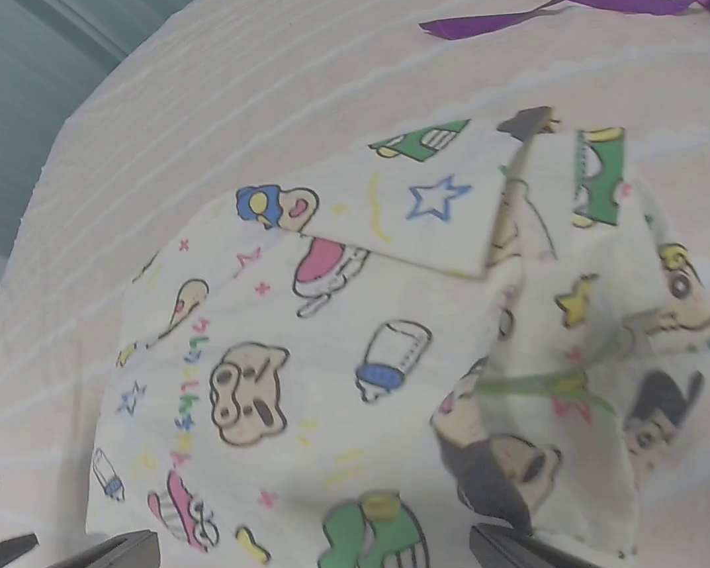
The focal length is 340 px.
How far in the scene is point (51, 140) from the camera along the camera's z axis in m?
1.262

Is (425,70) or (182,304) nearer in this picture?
(182,304)

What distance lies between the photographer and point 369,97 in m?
0.259

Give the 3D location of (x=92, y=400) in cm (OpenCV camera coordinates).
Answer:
(-23.9, 9.7, 24.5)

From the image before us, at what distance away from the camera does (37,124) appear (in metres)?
1.167

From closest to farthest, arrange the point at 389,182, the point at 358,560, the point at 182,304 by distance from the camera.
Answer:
the point at 358,560, the point at 389,182, the point at 182,304

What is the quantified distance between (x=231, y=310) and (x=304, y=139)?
16.1 centimetres

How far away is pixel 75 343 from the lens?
29.8cm

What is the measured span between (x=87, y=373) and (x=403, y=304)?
31.3cm

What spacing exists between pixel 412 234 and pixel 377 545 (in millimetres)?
127

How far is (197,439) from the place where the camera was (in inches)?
5.37

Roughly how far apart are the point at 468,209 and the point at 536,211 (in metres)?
0.029

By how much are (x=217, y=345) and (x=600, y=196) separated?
0.607 ft

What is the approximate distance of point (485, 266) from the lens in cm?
14.0

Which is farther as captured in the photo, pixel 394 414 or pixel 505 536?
pixel 394 414

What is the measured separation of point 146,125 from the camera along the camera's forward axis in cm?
46.6

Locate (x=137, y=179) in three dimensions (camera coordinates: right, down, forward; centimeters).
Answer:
(-26.9, -14.6, 38.7)

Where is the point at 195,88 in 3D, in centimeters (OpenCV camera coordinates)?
(-21.1, -28.6, 43.5)

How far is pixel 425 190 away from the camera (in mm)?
160

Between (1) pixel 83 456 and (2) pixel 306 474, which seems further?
(1) pixel 83 456

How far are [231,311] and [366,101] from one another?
19.2 centimetres

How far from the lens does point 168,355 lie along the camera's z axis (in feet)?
0.545

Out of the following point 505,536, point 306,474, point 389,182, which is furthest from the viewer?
point 389,182
